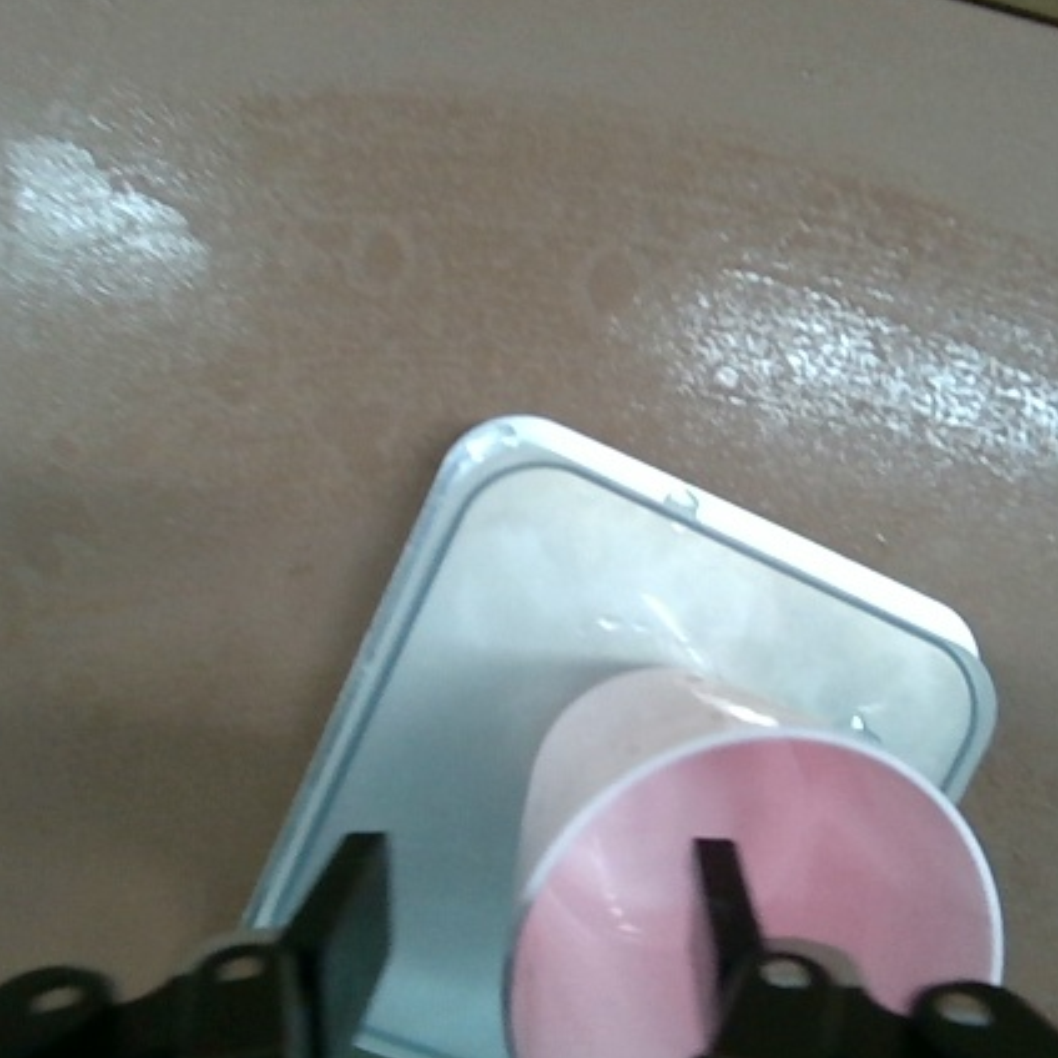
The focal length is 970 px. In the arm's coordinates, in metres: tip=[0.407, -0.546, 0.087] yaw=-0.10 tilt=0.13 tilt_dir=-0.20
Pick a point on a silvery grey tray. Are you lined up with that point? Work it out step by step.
Silvery grey tray: at (542, 572)
Spot straight below the gripper: (537, 916)
Error right in the picture ≈ 0.007 m
Error up in the picture ≈ 0.054 m
Picture right, in the arm's axes = (cos(yaw), sin(yaw)) = (cos(-0.10), sin(-0.10)) = (0.995, -0.100)
Picture up, in the arm's axes = (-sin(yaw), cos(yaw)) = (0.100, 0.995)
Move = error right × picture right + error up × picture up = 0.007 × (0.995, -0.100) + 0.054 × (0.100, 0.995) = (0.012, 0.053) m
Target = tip + move = (0.407, -0.546) + (0.012, 0.053) = (0.419, -0.493) m
Distance to move = √(0.012² + 0.053²) = 0.054 m
Lined up (within 0.02 m)? 0.054 ≥ 0.02, so no
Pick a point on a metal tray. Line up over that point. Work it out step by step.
Metal tray: at (480, 697)
Spot straight below the gripper: (537, 916)
Error right in the picture ≈ -0.009 m
Error up in the picture ≈ 0.026 m
Picture right, in the arm's axes = (cos(yaw), sin(yaw)) = (cos(-0.10), sin(-0.10)) = (0.995, -0.100)
Picture up, in the arm's axes = (-sin(yaw), cos(yaw)) = (0.100, 0.995)
Move = error right × picture right + error up × picture up = -0.009 × (0.995, -0.100) + 0.026 × (0.100, 0.995) = (-0.006, 0.027) m
Target = tip + move = (0.407, -0.546) + (-0.006, 0.027) = (0.401, -0.519) m
Distance to move = √((-0.006)² + 0.027²) = 0.028 m
Lined up before moving (within 0.02 m)? 0.028 ≥ 0.02, so no
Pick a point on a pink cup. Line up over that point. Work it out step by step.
Pink cup: at (854, 852)
Spot straight below the gripper: (537, 916)
Error right in the picture ≈ 0.064 m
Error up in the picture ≈ -0.001 m
Picture right, in the arm's axes = (cos(yaw), sin(yaw)) = (cos(-0.10), sin(-0.10)) = (0.995, -0.100)
Picture up, in the arm's axes = (-sin(yaw), cos(yaw)) = (0.100, 0.995)
Move = error right × picture right + error up × picture up = 0.064 × (0.995, -0.100) + (-0.001) × (0.100, 0.995) = (0.064, -0.007) m
Target = tip + move = (0.407, -0.546) + (0.064, -0.007) = (0.471, -0.553) m
Distance to move = √(0.064² + (-0.007)²) = 0.064 m
Lined up before moving (within 0.02 m)? 0.064 ≥ 0.02, so no
